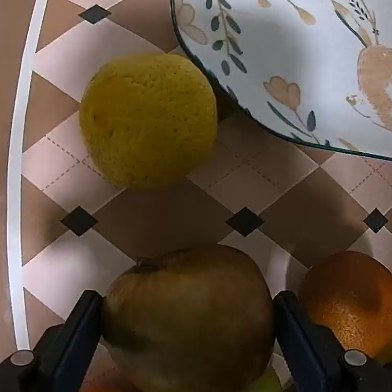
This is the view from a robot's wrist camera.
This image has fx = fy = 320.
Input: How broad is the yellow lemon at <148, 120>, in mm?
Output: I'd put it at 53 mm.
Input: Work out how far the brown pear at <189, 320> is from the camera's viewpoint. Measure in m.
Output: It's roughly 0.092 m from the lens.
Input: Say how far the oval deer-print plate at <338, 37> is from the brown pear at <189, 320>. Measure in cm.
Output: They're about 17.9 cm apart.
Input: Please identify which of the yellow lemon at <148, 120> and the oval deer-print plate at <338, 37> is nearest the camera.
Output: It's the yellow lemon.
